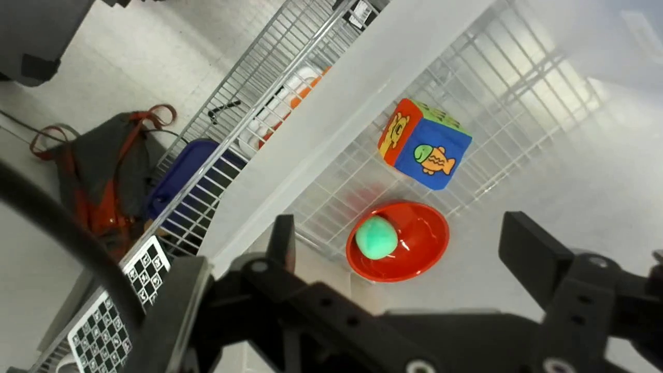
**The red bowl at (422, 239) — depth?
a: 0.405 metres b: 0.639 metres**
b

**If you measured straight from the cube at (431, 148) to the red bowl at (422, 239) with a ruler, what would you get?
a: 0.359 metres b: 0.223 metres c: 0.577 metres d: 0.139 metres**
b

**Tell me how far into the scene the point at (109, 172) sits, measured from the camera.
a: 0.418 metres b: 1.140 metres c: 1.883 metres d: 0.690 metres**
b

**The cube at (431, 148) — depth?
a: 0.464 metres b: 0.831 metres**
a

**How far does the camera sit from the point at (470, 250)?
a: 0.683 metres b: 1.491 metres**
a

